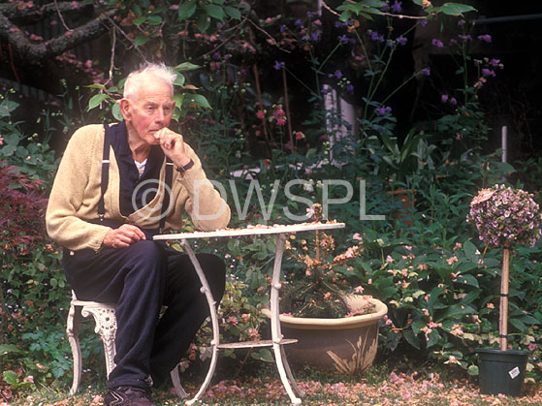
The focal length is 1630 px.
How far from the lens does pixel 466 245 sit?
936cm

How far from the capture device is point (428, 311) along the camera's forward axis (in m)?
8.76

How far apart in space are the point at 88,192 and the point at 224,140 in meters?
3.42

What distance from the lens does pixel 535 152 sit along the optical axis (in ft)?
54.7

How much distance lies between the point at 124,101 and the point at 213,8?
1.50 m

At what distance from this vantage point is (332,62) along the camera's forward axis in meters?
13.5

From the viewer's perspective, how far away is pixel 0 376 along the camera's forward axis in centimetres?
826

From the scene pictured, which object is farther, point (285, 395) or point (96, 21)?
point (96, 21)

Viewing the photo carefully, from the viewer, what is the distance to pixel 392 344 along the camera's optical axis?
8.85 metres

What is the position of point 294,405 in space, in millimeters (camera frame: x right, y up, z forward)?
(105, -911, 7328)

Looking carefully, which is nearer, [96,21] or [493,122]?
[96,21]

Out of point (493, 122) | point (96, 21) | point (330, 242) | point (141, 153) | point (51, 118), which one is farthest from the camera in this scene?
point (493, 122)

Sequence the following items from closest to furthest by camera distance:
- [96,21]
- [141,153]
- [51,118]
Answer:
1. [141,153]
2. [96,21]
3. [51,118]

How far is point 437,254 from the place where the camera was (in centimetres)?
954

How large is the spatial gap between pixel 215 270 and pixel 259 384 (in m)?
0.96

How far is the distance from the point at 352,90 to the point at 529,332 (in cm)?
460

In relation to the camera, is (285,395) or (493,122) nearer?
(285,395)

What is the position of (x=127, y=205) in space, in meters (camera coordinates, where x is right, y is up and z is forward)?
(-0.66, -0.01, 7.54)

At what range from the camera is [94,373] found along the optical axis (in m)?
8.44

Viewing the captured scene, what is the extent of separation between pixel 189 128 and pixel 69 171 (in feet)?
12.1

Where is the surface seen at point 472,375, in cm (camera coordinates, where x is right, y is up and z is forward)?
(107, -91, 863)

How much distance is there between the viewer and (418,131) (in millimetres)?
15799

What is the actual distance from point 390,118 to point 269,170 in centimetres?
93
